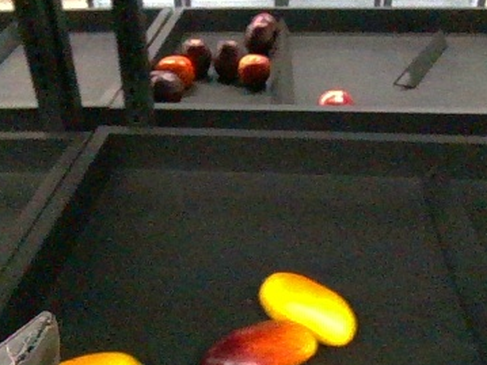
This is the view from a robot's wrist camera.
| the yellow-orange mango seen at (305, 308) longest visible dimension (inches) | 4.7 |
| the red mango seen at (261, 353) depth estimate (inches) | 21.3 |
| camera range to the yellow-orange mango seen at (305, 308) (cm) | 60.2 |
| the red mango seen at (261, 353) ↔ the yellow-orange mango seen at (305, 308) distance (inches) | 3.5 |
